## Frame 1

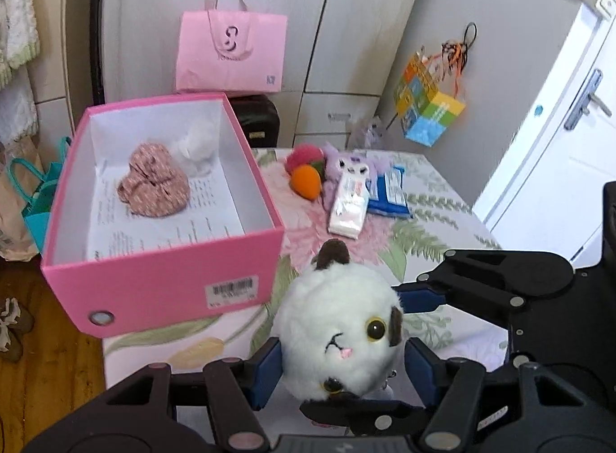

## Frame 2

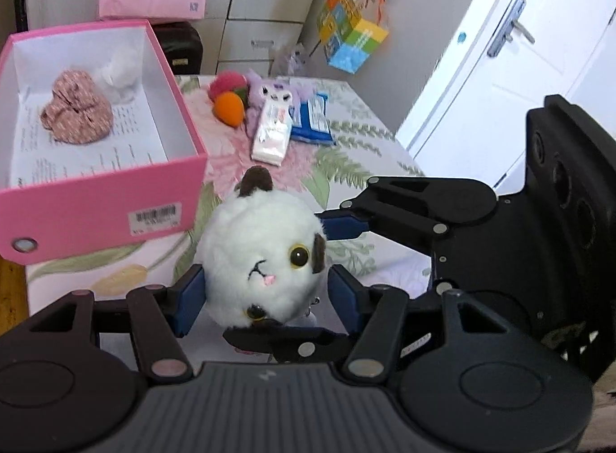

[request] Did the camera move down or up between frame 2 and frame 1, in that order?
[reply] up
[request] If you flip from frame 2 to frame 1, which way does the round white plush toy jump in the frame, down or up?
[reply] down
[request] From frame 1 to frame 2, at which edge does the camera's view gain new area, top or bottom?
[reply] bottom
